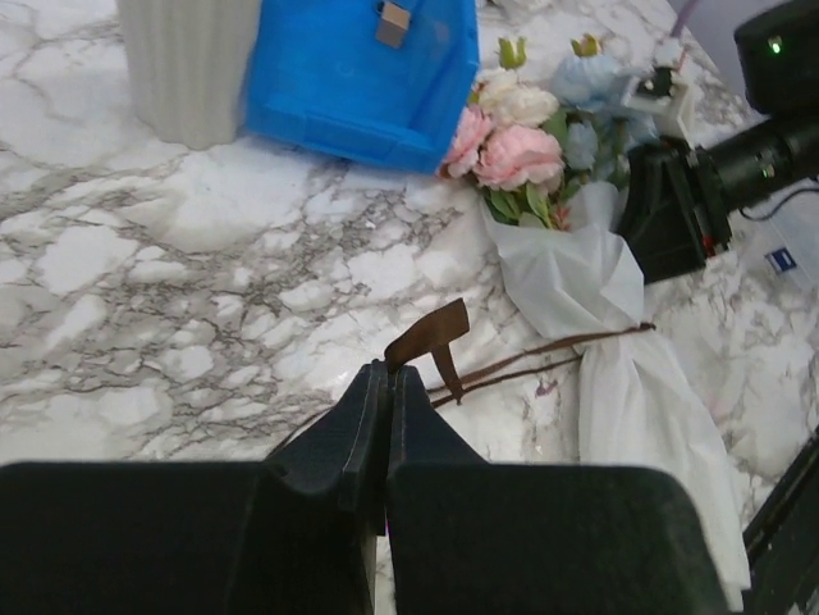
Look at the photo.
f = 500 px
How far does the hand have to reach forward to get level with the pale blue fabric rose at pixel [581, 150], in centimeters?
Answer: 31.6 cm.
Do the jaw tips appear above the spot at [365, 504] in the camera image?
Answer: Yes.
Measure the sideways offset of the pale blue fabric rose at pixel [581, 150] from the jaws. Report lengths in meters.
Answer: Right: 0.157 m.
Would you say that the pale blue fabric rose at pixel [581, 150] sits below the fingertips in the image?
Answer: No.
